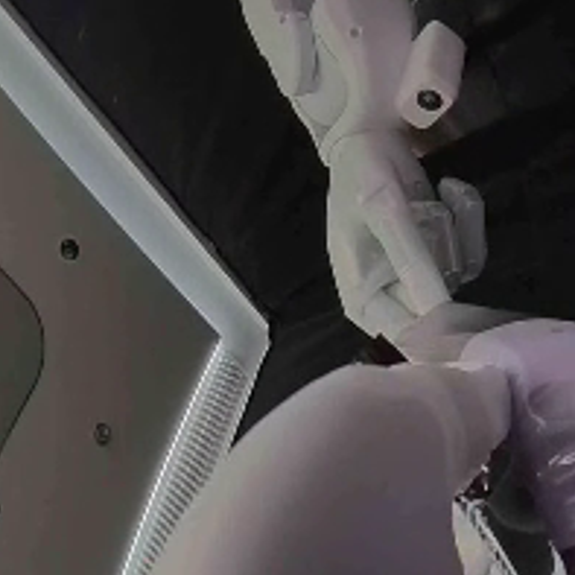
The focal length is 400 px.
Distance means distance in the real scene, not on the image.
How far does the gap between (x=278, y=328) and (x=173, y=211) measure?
0.658 meters

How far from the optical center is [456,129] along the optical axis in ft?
3.851

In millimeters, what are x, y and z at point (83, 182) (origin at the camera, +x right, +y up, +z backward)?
(-824, 375, -1568)

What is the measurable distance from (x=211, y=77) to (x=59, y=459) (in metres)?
1.174

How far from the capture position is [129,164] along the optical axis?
1.715 metres

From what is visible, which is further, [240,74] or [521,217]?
[240,74]

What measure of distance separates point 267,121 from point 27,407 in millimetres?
1128

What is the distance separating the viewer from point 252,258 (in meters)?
1.834

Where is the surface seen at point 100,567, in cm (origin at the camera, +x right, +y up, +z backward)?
(-70.5, -72.3, -119.6)

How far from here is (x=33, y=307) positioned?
4.350 ft

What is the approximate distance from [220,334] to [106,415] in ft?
1.908

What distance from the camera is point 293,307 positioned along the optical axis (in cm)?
189.4

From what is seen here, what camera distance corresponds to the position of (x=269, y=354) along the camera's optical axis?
6.167 feet

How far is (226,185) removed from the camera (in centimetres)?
167.1

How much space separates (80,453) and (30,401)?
227 millimetres

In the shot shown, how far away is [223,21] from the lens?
4.375 feet

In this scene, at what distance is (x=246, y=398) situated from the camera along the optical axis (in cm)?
178.6

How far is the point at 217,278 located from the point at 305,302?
407 mm

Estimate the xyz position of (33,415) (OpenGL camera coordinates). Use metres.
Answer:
(-0.883, -0.280, -1.221)

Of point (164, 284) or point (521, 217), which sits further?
point (164, 284)
